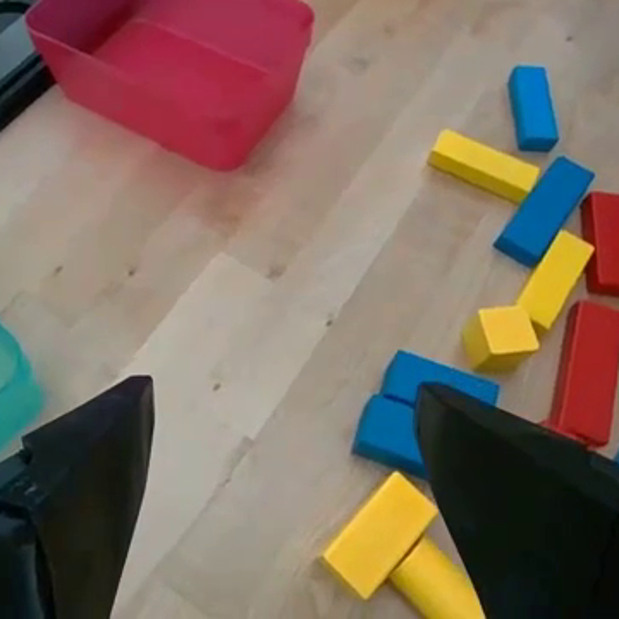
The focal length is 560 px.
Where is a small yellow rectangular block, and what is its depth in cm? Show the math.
Pixel: (554, 275)
Opposite edges: (533, 270), (569, 290)
Size in the image = √((569 - 533)² + (290 - 270)²) = 41 px
Physical size ≈ 2.6 cm
Depth = focal length × physical size / size in the image = 560 × 2.6 / 41 = 35.5 cm
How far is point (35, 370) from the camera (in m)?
0.354
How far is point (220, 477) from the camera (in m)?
0.325
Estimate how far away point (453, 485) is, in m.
0.093
